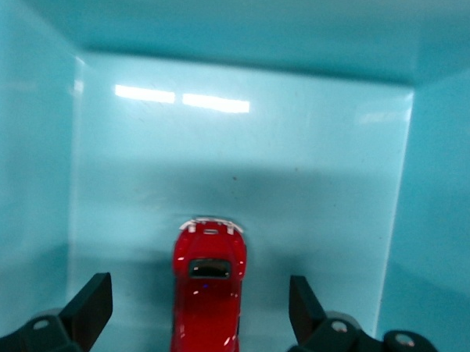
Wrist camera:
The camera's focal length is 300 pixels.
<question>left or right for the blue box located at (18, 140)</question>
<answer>left</answer>
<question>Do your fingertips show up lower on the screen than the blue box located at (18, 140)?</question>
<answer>yes</answer>
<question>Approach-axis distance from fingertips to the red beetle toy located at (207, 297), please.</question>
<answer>0.009 m</answer>
